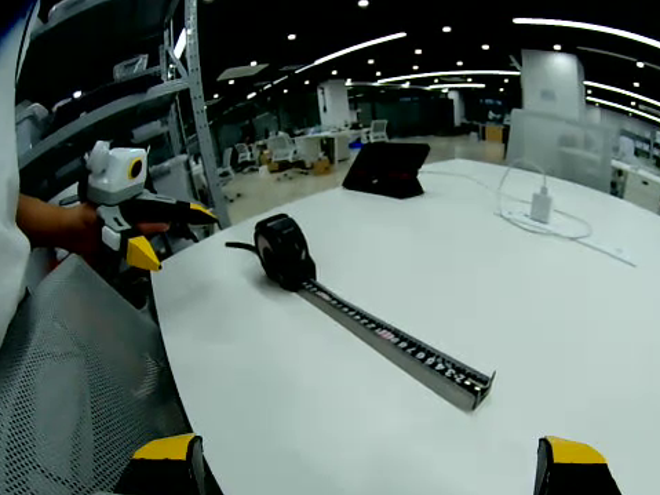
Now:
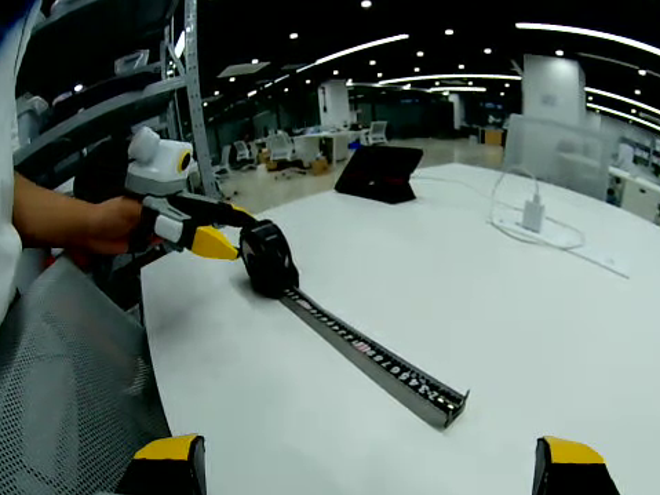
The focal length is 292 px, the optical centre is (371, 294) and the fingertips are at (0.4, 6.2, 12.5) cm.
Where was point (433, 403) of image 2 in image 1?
[460, 385]
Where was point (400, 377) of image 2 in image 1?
[426, 362]
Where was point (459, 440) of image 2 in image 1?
[483, 423]
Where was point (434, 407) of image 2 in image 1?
[462, 389]
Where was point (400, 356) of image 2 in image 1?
[424, 342]
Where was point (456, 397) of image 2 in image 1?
[482, 379]
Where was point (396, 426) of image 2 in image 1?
[419, 412]
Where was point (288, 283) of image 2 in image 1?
[306, 275]
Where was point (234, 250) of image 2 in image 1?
[249, 244]
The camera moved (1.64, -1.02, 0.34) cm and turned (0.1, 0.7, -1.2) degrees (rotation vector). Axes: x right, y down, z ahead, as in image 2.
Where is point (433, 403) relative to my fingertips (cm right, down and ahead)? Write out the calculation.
In image 1: (460, 385)
Lens distortion: too large to triangulate
Estimated depth ≈ 19.8 cm
Right of the camera ≈ 4.5 cm
Down from the camera ≈ 7.8 cm
From the fingertips = (right, down, depth) - fingertips = (4.5, 7.8, 19.8) - (0.4, 6.2, 12.5) = (4.1, 1.6, 7.3) cm
Would the fingertips close on that exact spot? no
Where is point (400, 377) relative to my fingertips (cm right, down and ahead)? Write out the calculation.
In image 1: (426, 362)
Lens distortion: small
Without the rotation = (426, 362) rotated by (-0.1, -0.7, 1.2) degrees = (421, 363)
Shift in x = 421 - 400 = 21 px
Pixels from centre = 421 - 371 = 50 px
Depth = (focal length · move right - pixels from centre · move ahead) / shift = (292 · 1.64 - 50 · 0.34) / 21 = (478.88 - 17) / 21 = 461.88 / 21 = 22.0 cm
Right of the camera = (x - centre x) · depth / focal length = (400 - 371) · 22.0 / 292 = 2.2 cm
Down from the camera = (y - centre y) · depth / focal length = (377 - 294) · 22.0 / 292 = 6.3 cm
From the fingertips = (right, down, depth) - fingertips = (2.2, 6.3, 22.0) - (0.4, 6.2, 12.5) = (1.8, 0.1, 9.5) cm
Would the fingertips close on that exact spot? no
